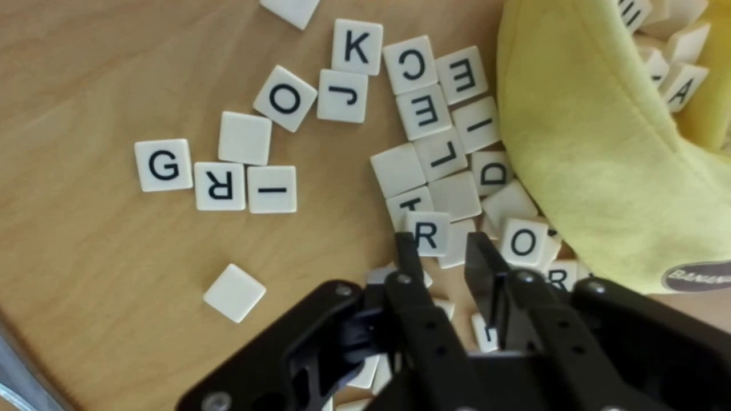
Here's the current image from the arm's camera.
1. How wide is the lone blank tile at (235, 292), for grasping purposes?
1.9 cm
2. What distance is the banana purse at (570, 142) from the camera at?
14.9 cm
